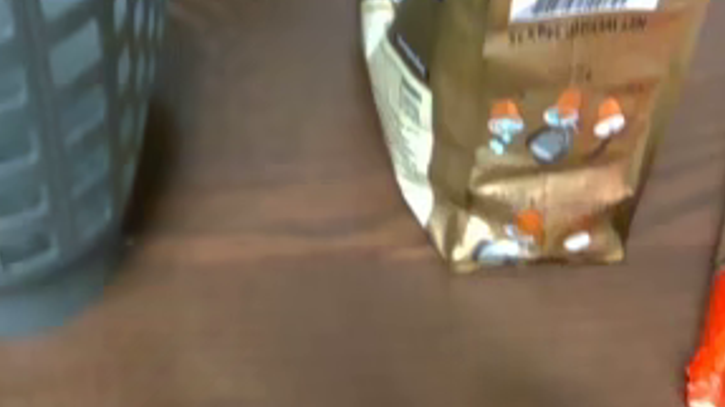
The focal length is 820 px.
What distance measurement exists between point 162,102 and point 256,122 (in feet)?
0.17

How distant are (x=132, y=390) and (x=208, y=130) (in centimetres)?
14.9

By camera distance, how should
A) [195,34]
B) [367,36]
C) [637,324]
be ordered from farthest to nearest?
[195,34] > [367,36] > [637,324]

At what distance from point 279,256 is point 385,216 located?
0.05m

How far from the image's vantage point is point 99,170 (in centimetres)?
26.5

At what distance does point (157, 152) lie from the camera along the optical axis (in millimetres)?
382

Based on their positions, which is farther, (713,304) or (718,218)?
(718,218)

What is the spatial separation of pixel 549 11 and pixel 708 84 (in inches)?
8.33

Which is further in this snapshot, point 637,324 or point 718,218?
point 718,218

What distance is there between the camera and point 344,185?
1.209 feet

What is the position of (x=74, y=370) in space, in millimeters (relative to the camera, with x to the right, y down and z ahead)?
(-103, 60, 289)

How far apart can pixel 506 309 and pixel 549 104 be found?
0.08 m

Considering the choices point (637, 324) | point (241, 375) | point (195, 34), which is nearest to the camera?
point (241, 375)

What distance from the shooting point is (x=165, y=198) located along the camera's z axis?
358mm

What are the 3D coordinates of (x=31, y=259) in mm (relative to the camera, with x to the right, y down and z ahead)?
(-111, 19, 267)

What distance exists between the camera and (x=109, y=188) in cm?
27.5

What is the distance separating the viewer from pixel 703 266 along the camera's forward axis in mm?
343

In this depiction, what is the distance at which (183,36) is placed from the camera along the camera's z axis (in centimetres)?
45.8

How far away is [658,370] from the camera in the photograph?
30.5cm

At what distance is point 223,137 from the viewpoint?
392mm

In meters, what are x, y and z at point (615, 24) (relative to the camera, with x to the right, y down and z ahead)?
(0.079, -0.057, 0.267)

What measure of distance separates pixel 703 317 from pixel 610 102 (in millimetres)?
92

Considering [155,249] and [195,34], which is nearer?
[155,249]
